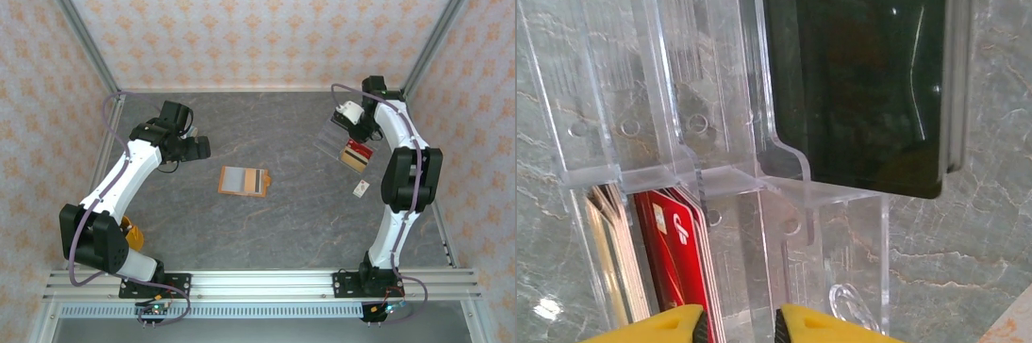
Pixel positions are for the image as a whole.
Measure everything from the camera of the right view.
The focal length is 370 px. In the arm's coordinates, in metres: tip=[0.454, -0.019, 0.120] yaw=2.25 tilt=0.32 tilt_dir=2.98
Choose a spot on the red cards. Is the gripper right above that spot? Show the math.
Red cards: at (676, 281)
Where the gripper would land: (724, 276)
Gap right in the picture ~ -0.014 m
Gap up in the picture ~ -0.011 m
Picture right, in the arm's axes = (cos(yaw), sin(yaw)) = (cos(2.25), sin(2.25)) = (-0.628, 0.778)
Picture up, in the arm's axes = (-sin(yaw), cos(yaw)) = (-0.778, -0.628)
Move = gap right * picture right + gap up * picture up = -0.014 * (-0.628, 0.778) + (-0.011) * (-0.778, -0.628) = (0.017, -0.004) m
Goal = tip + move = (0.454, -0.019) + (0.017, -0.004) = (0.471, -0.023) m
Distance to move = sqrt(0.017**2 + (-0.004)**2) = 0.017 m
Lined up (within 0.02 m)? 0.017 < 0.02, so yes
